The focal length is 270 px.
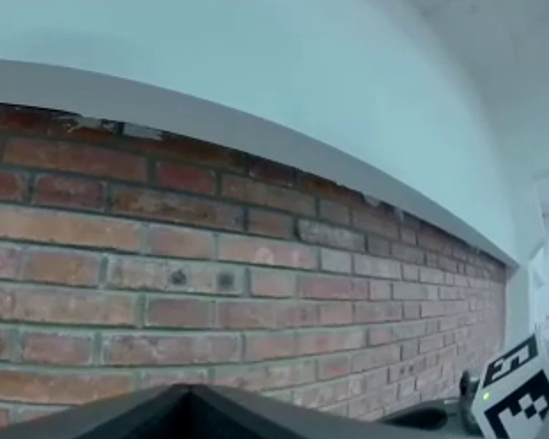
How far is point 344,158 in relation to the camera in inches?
20.14

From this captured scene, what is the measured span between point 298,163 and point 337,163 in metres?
0.075

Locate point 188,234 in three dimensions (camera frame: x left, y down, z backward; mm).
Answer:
(138, 23, -419)

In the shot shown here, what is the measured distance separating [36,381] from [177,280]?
0.857 ft

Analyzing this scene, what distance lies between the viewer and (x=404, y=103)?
768mm

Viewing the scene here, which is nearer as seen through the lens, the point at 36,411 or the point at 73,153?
the point at 36,411

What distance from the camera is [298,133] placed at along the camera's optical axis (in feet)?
1.420

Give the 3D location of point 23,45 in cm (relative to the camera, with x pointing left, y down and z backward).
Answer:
(27.1, -22.6, -20.2)

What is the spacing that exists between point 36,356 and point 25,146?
320mm

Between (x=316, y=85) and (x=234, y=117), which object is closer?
(x=234, y=117)

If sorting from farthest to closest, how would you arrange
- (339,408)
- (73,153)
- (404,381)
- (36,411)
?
(404,381) → (339,408) → (73,153) → (36,411)

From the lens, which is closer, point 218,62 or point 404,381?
point 218,62

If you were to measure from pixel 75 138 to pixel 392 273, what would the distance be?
0.821 m

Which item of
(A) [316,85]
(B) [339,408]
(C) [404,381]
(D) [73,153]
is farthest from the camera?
(C) [404,381]

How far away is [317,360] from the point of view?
529 millimetres

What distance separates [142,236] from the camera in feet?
1.217

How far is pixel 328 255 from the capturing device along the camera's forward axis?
61.1cm

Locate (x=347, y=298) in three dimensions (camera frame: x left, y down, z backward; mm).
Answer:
(-176, 178, -624)

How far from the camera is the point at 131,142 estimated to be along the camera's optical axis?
1.302 ft

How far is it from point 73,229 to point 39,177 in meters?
0.097

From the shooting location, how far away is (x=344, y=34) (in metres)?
0.668

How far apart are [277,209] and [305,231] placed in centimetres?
8.3

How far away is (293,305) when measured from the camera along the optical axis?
519 mm
